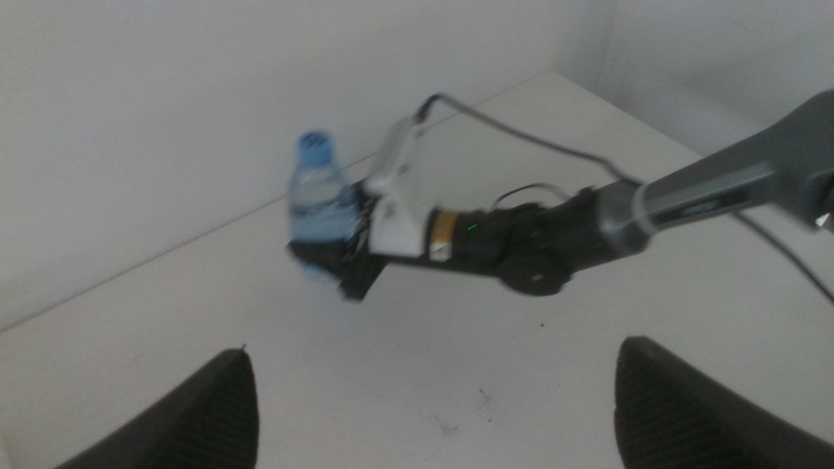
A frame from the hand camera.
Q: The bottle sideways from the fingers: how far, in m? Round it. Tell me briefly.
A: Estimate: 0.09 metres to the left.
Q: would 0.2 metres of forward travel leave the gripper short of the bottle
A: Yep.
